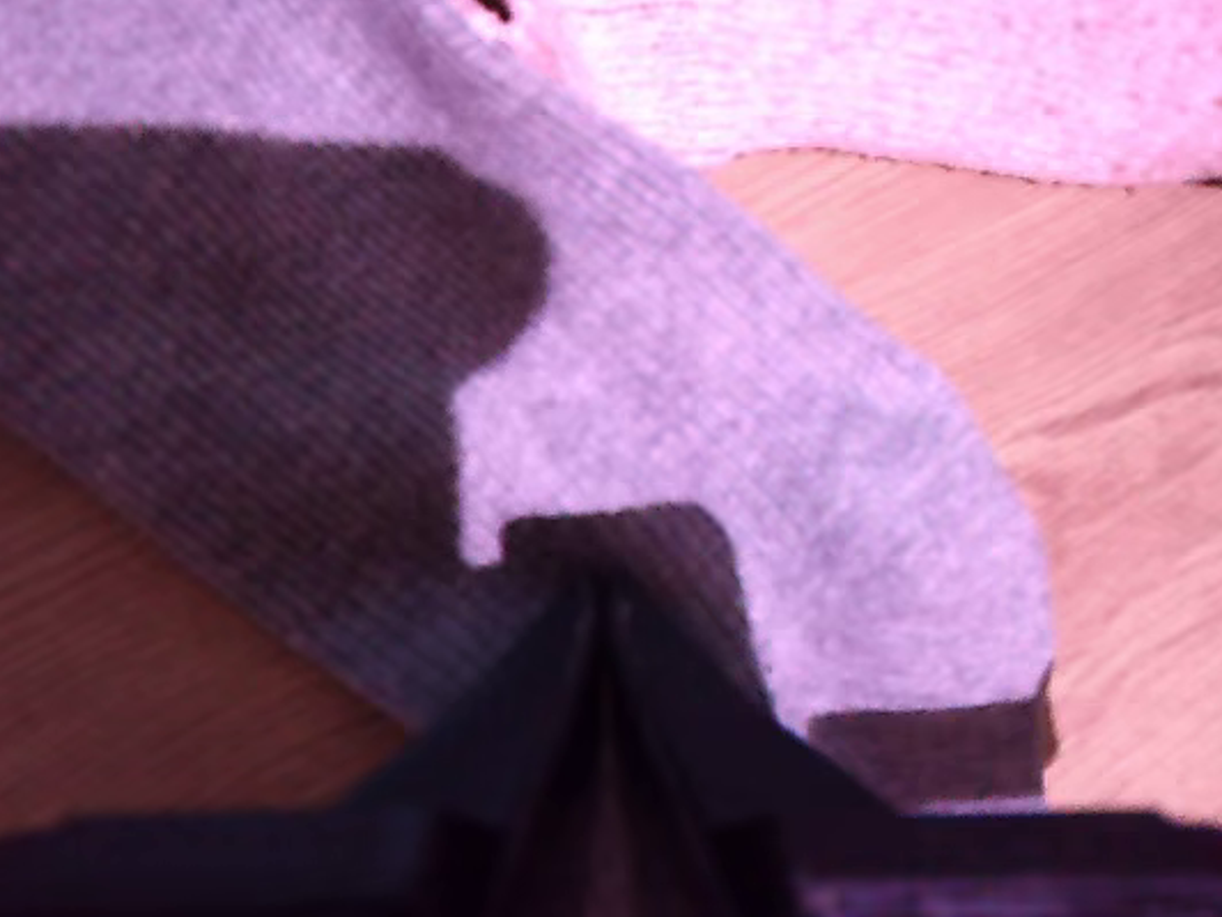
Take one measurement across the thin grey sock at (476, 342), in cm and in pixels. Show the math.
Actual span ≈ 7.7 cm
Opposite edges: (264, 621), (633, 137)
Apparent span = √((633 - 264)² + (621 - 137)²) = 609 px
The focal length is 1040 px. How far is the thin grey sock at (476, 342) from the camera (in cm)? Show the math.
Depth = focal length · actual span / apparent span = 1040 · 7.7 / 609 = 13.1 cm
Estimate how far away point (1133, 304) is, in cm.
16.2
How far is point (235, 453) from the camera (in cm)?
12.5
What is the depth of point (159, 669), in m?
0.122
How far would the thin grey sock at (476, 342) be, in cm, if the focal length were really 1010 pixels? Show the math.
Depth = focal length · actual span / apparent span = 1010 · 7.7 / 609 = 12.8 cm
